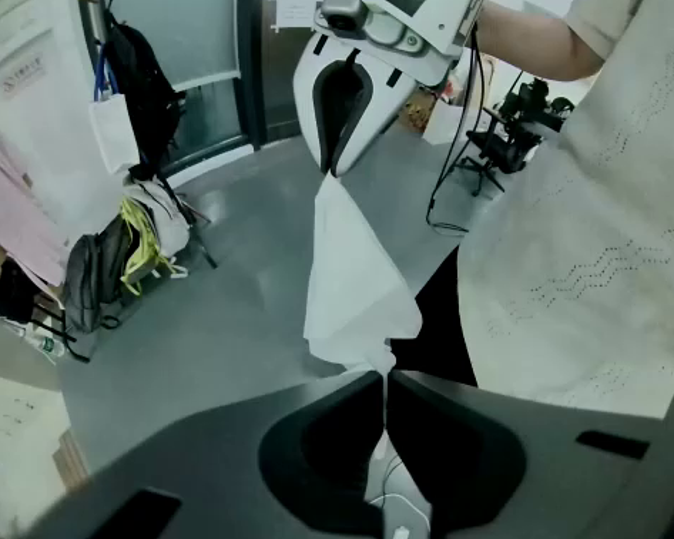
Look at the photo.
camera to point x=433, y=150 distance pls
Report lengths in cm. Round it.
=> The depth is 236 cm.
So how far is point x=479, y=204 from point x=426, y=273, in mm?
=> That's roughly 1206 mm.
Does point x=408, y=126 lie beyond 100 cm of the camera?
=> Yes.
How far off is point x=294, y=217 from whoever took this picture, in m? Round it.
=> Somewhere near 1.53 m.
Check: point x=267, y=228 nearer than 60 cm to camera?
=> No.
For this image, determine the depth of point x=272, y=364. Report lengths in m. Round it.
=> Roughly 1.08 m from the viewpoint.
